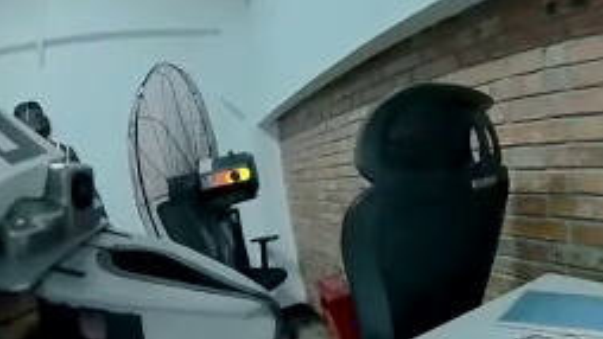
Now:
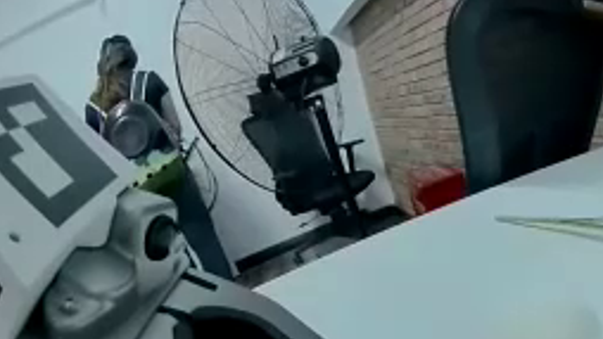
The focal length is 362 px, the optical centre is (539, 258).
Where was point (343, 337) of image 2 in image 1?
out of view
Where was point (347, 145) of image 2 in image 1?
[262, 241]
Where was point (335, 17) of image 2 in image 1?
[265, 111]
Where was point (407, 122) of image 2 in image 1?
[323, 225]
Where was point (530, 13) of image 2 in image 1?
[422, 202]
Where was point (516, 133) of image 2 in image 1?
[407, 302]
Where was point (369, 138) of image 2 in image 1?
[284, 235]
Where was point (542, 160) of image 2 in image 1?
[435, 314]
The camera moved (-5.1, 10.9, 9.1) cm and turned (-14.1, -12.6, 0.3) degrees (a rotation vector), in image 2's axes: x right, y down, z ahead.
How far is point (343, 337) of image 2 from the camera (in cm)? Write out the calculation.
In image 1: out of view, so can't triangulate
Estimated depth ≈ 24.8 cm
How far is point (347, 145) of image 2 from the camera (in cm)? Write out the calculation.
In image 1: (262, 241)
Lens distortion: too large to triangulate
Estimated depth ≈ 228.0 cm
